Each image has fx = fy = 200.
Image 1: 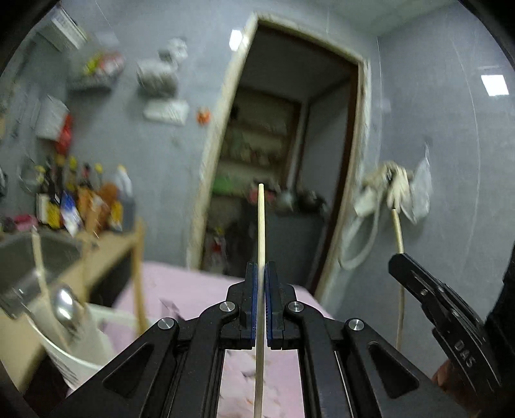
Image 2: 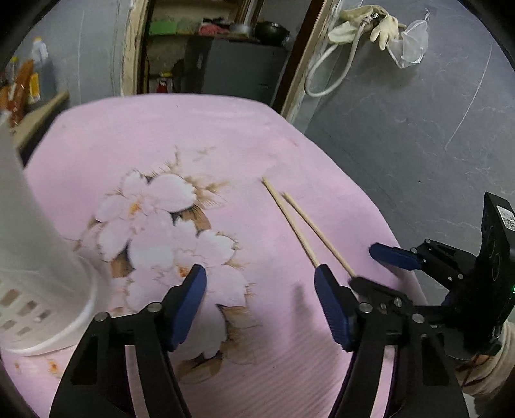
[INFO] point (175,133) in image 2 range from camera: 0.227 metres.
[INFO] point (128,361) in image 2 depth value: 0.077 metres.
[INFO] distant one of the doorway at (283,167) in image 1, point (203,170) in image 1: The doorway at (283,167) in image 1.
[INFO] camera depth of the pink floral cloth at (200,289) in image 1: 0.429 metres.
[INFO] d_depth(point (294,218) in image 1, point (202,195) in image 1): 0.522 metres.
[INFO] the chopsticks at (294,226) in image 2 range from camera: 0.183 metres.
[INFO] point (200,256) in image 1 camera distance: 0.832 metres.
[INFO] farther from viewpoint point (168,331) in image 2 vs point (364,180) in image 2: Point (364,180) in image 2.
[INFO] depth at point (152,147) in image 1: 0.671 metres.
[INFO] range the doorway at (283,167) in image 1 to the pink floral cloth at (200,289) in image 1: 1.876 metres.
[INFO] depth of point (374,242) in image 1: 0.883 metres.
